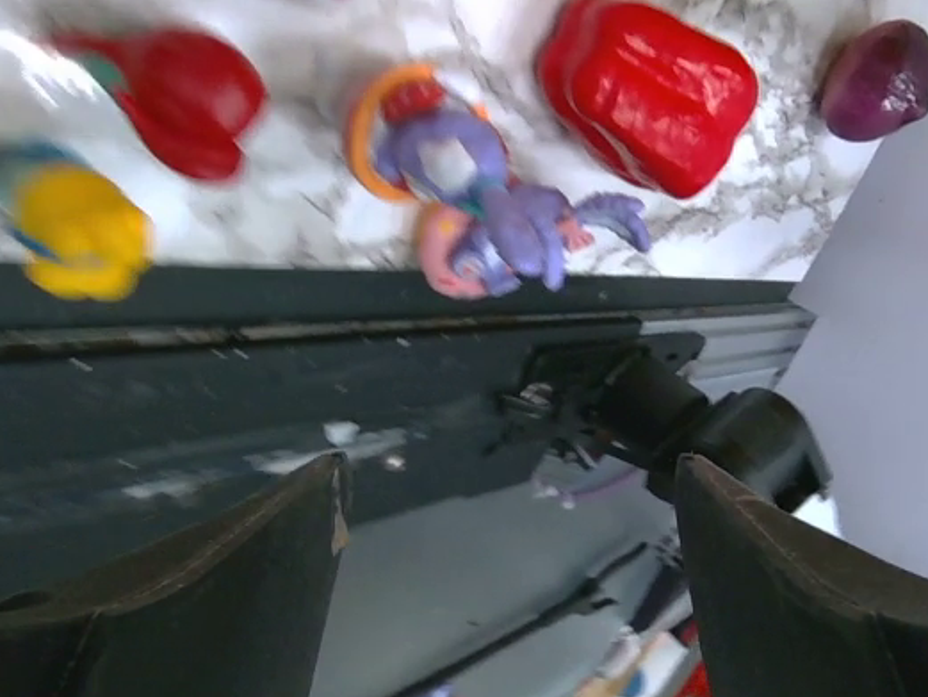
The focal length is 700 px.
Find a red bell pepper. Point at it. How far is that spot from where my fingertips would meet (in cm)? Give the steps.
Where the fingertips would meet: pixel (508, 474), depth ≈ 14.9 cm
Red bell pepper: pixel (659, 97), depth ≈ 27.6 cm
Forward = object depth − fingertip depth = 27.6 − 14.9 = 12.7 cm
Right of the fingertips ≈ 5.4 cm
Down from the fingertips ≈ -13.3 cm
Straight-line distance = √(forward² + right² + down²) = √(12.7² + 5.4² + (-13.3)²) = 19.2 cm
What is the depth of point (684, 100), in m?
0.280
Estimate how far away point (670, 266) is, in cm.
47.1
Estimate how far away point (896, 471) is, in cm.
67.4
